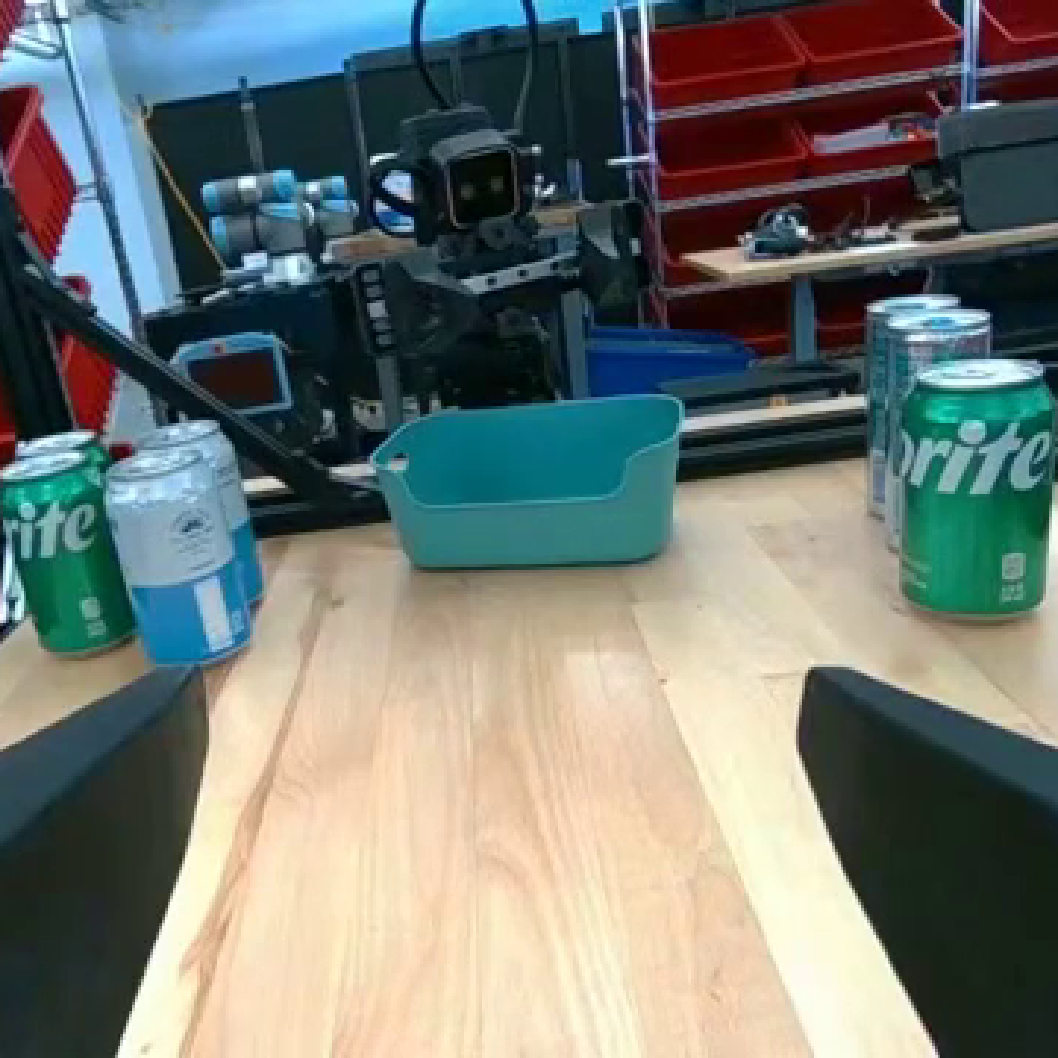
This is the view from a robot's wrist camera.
Measured across, the teal tray comes to 0.186 metres.
Judging from the image, the green can at (980, 407) is about 0.125 metres long.
The estimated depth of the teal tray from the camera is 0.707 metres.
Straight-line distance, the teal tray at (580, 474) to the green can at (980, 407): 0.307 metres.
The blue can at (195, 436) appears at a camera distance of 0.584 metres.
